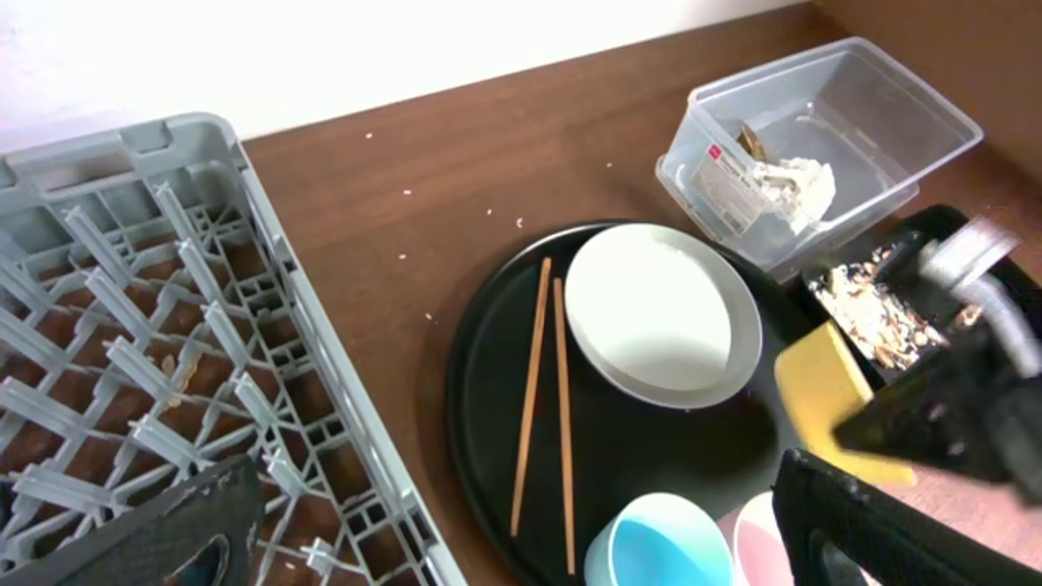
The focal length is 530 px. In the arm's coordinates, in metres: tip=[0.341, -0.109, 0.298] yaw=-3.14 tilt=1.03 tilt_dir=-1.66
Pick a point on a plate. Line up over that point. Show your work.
Plate: pixel (661, 310)
Where the gripper would land: below the image
Offset right in the image ≈ 0.183 m
Offset up in the image ≈ 0.233 m
Image right, in the arm's axes = (cos(yaw), sin(yaw)) = (cos(-3.14), sin(-3.14)) = (-1.000, -0.002)
Image up, in the arm's axes = (-sin(yaw), cos(yaw)) = (0.002, -1.000)
Move = offset right × image right + offset up × image up = 0.183 × (-1.000, -0.002) + 0.233 × (0.002, -1.000) = (-0.183, -0.233) m
Target = tip + move = (0.341, -0.109) + (-0.183, -0.233) = (0.158, -0.342) m
Distance to move = √((-0.183)² + (-0.233)²) = 0.296 m
Already lined up (within 0.02 m)? 0.296 ≥ 0.02, so no
